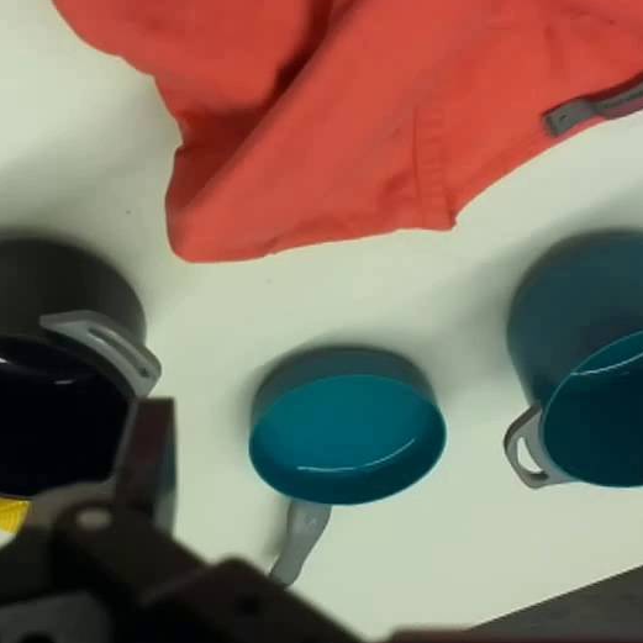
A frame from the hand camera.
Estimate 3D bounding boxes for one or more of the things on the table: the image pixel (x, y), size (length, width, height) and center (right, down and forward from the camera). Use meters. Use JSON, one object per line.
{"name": "blue bowl", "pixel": [331, 426], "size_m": [0.114, 0.113, 0.022], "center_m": [0.015, 0.061, 0.549]}

